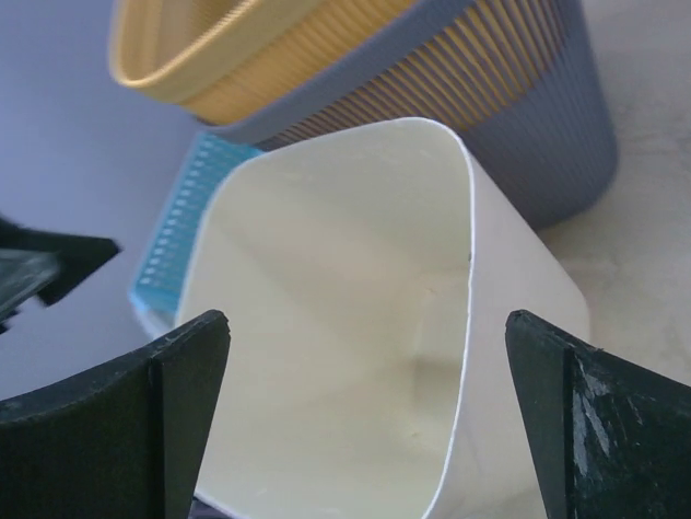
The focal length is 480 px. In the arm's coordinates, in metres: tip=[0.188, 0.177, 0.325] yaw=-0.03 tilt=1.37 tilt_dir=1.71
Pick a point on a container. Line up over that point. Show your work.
Container: at (337, 296)
Where the gripper would land: (619, 416)
Offset right in the picture ≈ -0.180 m
Offset up in the picture ≈ 0.104 m
Picture right, in the arm's axes = (cos(yaw), sin(yaw)) = (cos(-0.03), sin(-0.03)) = (1.000, -0.030)
Picture up, in the arm's axes = (-sin(yaw), cos(yaw)) = (0.030, 1.000)
Move = offset right * picture right + offset up * picture up = -0.180 * (1.000, -0.030) + 0.104 * (0.030, 1.000) = (-0.177, 0.109) m
Target = tip + move = (0.188, 0.177) + (-0.177, 0.109) = (0.011, 0.286) m
Distance to move = sqrt((-0.177)^2 + 0.109^2) = 0.208 m
Lined up already (within 0.02 m)? 0.208 >= 0.02, so no
